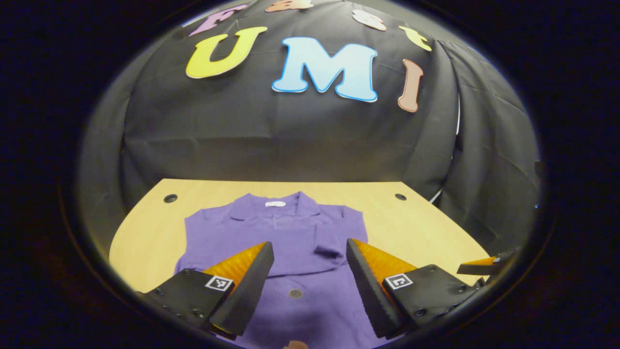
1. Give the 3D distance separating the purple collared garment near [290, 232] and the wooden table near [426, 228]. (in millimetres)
420
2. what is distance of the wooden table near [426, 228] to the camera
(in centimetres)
36.9
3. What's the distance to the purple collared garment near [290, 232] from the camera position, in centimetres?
32.3
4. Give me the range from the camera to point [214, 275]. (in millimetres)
65
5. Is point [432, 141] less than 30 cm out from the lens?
no
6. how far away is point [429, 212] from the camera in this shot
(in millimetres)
459
